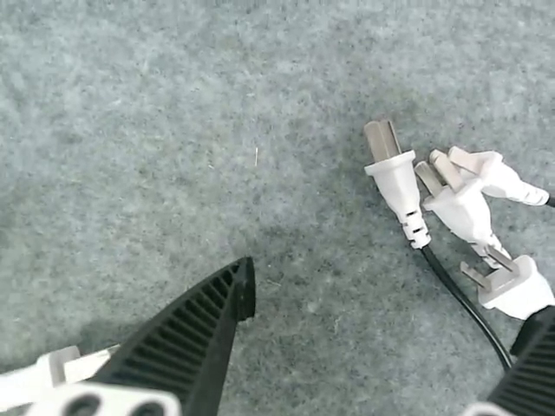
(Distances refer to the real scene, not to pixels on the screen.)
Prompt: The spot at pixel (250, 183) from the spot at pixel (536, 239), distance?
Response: 13.0 centimetres

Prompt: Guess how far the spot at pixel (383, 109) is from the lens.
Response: 17.8 centimetres

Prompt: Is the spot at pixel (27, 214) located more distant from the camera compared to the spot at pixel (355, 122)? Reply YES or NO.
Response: NO

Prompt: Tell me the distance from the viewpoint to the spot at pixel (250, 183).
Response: 16.2 centimetres

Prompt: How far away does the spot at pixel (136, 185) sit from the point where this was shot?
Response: 15.5 centimetres

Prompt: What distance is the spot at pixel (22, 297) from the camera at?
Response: 14.0 centimetres

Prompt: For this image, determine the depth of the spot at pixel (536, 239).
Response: 17.6 centimetres

